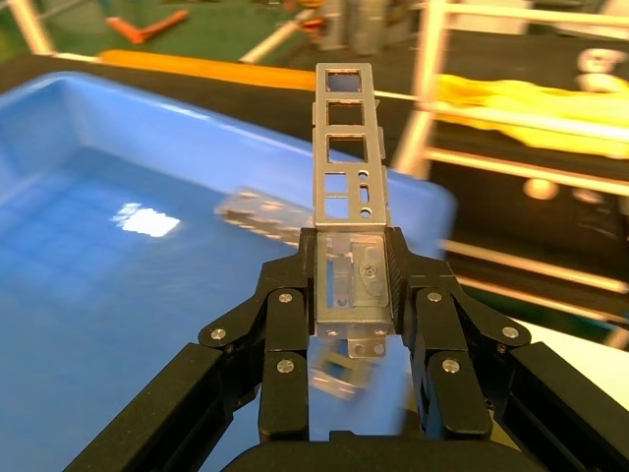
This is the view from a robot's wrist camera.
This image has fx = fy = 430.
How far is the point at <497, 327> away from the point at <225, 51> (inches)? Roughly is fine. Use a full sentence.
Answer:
The distance from the point at <497, 327> to the point at <225, 51> is 142 inches.
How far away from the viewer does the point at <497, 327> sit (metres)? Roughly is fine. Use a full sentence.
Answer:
The estimated depth of the point at <497, 327> from the camera is 0.11 metres.
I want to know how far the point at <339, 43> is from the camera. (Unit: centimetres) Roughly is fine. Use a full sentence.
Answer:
The point at <339, 43> lies at roughly 127 centimetres from the camera.
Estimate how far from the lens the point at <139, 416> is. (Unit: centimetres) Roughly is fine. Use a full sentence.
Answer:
The point at <139, 416> sits 9 centimetres from the camera.
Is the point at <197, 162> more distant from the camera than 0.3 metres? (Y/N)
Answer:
Y
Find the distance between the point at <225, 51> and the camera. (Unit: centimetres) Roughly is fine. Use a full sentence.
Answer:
The point at <225, 51> sits 333 centimetres from the camera.
